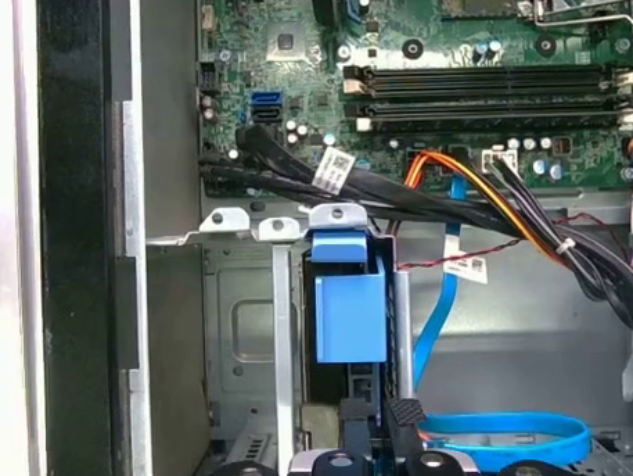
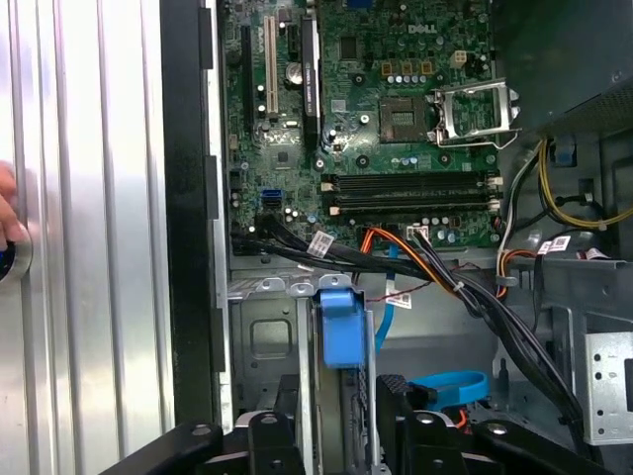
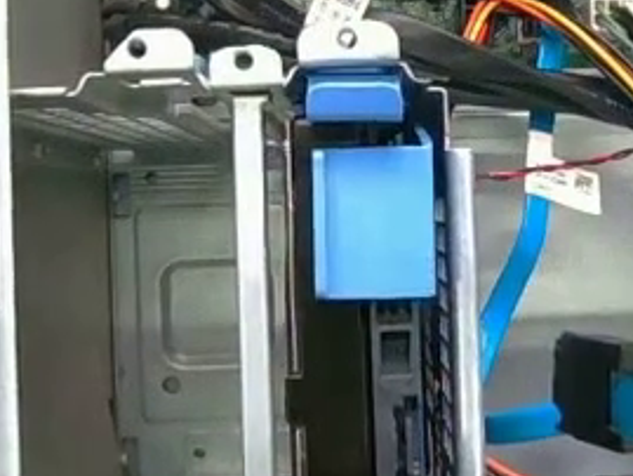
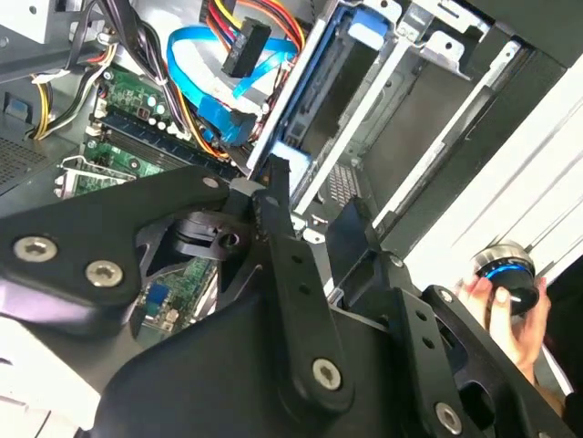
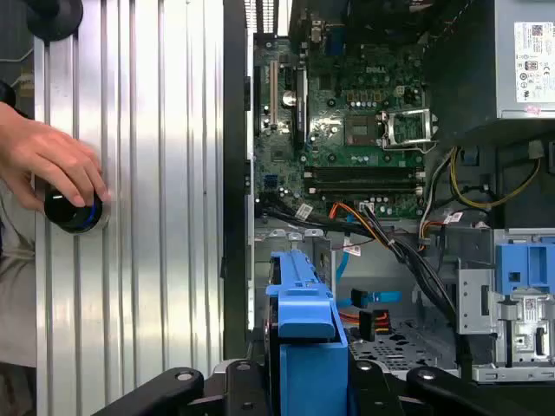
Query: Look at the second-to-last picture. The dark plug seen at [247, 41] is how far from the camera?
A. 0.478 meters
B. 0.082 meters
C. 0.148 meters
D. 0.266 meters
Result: C.
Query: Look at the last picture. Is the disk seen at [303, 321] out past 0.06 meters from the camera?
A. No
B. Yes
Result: B.
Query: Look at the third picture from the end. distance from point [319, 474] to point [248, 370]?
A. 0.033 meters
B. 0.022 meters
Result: B.
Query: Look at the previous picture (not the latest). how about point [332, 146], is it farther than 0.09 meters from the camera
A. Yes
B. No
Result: A.
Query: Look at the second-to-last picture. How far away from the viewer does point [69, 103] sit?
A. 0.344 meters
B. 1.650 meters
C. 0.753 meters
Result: A.
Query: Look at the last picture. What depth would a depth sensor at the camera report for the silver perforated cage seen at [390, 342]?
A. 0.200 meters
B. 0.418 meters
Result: B.
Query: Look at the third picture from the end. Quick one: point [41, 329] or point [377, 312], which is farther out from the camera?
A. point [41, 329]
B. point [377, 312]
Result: A.
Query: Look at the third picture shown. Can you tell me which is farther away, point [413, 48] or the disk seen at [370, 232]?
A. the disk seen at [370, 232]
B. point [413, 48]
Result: B.
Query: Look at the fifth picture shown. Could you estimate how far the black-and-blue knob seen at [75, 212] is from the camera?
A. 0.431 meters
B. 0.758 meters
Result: A.
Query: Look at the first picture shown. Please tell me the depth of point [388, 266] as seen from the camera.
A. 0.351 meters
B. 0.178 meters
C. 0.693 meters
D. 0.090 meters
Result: B.
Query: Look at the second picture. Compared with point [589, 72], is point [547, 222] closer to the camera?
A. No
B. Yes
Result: A.
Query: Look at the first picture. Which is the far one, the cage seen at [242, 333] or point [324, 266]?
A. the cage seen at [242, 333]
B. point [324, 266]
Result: A.
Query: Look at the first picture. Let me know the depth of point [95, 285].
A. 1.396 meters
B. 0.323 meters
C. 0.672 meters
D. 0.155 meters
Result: D.
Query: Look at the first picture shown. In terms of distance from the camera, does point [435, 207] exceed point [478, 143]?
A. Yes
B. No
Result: B.
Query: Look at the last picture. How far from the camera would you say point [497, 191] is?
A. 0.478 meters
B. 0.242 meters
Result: A.
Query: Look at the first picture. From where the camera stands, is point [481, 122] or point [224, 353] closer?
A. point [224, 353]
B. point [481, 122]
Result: B.
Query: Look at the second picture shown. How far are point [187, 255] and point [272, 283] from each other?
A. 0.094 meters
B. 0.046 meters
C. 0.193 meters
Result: B.
